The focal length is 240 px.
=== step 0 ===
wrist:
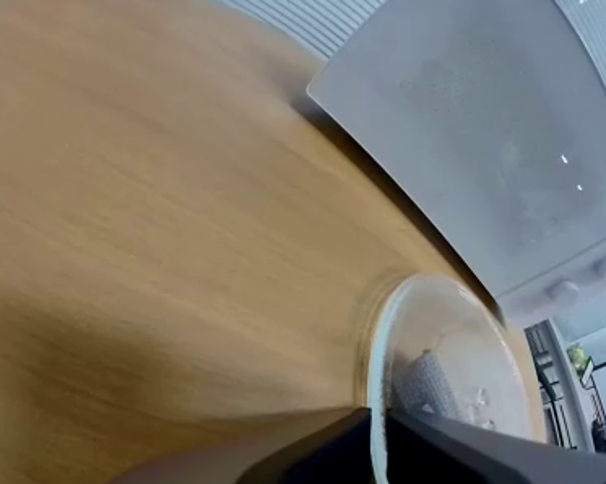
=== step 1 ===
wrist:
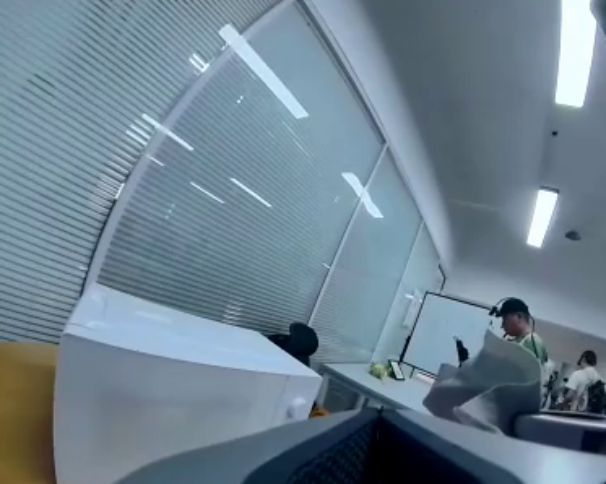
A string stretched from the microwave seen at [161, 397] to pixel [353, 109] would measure 158.0 centimetres.
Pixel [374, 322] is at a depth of 196.5 centimetres.
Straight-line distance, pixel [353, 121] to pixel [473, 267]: 334.5 centimetres.
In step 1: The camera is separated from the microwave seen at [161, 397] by 29.8 centimetres.
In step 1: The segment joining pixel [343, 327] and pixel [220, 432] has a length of 142.2 centimetres.
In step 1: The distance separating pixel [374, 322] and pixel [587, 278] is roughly 360.9 centimetres.
